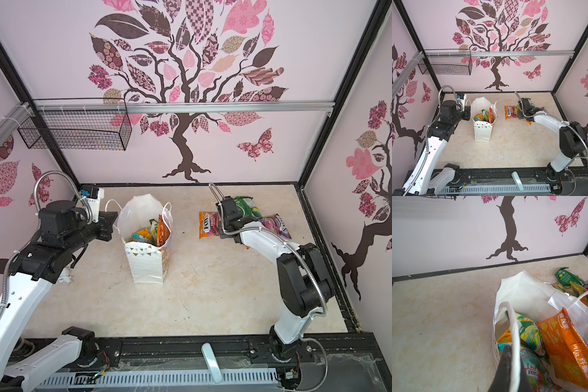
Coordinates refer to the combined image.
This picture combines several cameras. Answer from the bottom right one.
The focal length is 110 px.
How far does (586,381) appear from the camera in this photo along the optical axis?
15.8 centimetres

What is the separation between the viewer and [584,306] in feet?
0.595

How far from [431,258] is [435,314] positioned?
9.63 inches

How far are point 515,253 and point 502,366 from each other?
62.5cm

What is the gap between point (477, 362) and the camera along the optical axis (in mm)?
369

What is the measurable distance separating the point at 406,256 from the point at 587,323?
2.153 feet

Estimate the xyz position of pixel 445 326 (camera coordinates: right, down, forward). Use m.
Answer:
(-0.156, 0.110, 0.437)

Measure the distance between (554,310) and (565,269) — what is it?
0.437 metres

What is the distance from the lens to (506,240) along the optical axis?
55.1 centimetres

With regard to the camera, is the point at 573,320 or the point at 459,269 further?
the point at 459,269

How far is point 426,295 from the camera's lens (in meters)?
0.513

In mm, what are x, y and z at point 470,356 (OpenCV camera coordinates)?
(-60, 189, 381)

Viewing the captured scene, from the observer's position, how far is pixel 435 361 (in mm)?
381

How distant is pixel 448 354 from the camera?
387 mm

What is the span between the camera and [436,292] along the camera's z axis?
52.1 cm

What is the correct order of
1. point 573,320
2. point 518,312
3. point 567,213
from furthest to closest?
point 567,213 → point 518,312 → point 573,320
